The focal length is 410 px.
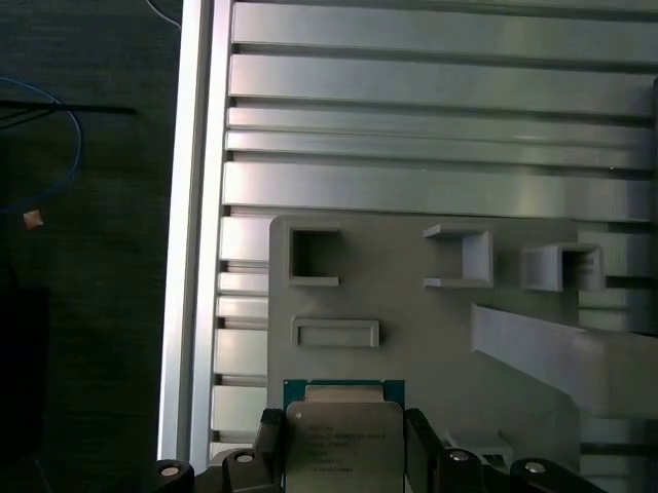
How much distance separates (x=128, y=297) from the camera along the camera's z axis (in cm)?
111.1

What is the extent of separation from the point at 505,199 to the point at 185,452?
29.1 cm

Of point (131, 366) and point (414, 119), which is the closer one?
point (414, 119)

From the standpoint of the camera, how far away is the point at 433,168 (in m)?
0.293

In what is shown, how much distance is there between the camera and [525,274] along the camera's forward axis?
28.1cm

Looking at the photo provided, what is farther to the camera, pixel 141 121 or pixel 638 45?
pixel 141 121

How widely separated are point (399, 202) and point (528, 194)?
94mm

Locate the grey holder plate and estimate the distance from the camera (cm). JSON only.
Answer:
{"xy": [410, 309], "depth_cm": 28.2}

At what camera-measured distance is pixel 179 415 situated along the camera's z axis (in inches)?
11.19

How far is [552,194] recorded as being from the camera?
29.2 cm

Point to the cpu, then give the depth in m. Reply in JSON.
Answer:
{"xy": [343, 430], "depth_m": 0.139}

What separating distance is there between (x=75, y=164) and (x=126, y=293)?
1.276 ft

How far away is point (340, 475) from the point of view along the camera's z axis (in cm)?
13.8

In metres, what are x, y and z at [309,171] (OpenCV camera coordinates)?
(-0.014, -0.058, 0.291)

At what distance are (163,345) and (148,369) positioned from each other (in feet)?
3.061

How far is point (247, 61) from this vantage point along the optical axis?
0.964ft

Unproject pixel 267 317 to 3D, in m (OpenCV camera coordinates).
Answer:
(-0.043, 0.046, 0.280)

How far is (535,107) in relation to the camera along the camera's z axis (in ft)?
0.965

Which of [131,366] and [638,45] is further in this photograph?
[131,366]
